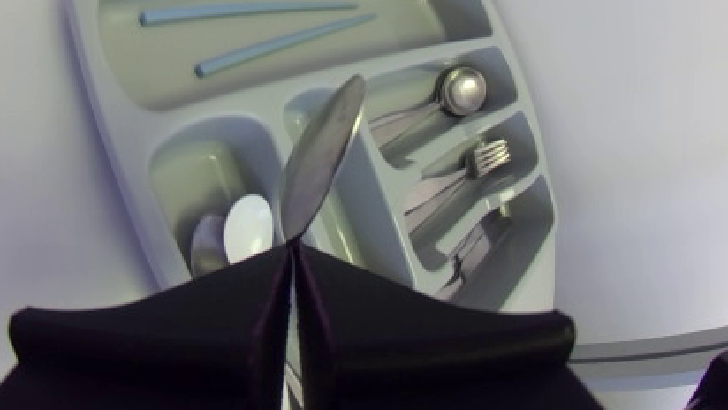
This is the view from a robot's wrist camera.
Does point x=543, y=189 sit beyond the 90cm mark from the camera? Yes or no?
no
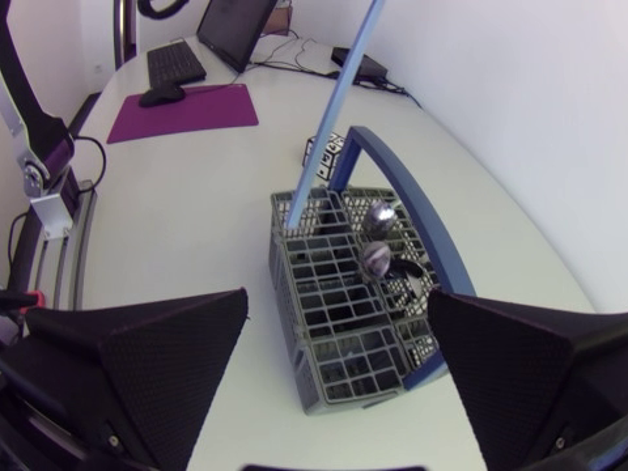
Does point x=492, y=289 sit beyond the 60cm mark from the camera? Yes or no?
no
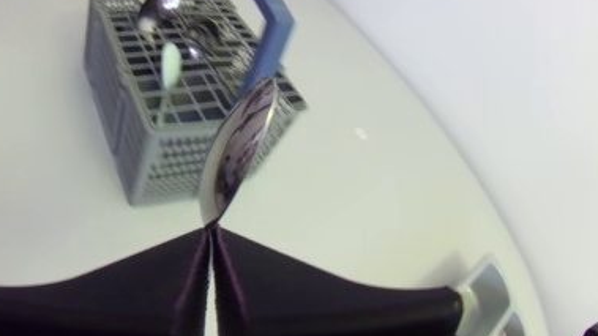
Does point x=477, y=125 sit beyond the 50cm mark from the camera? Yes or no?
yes
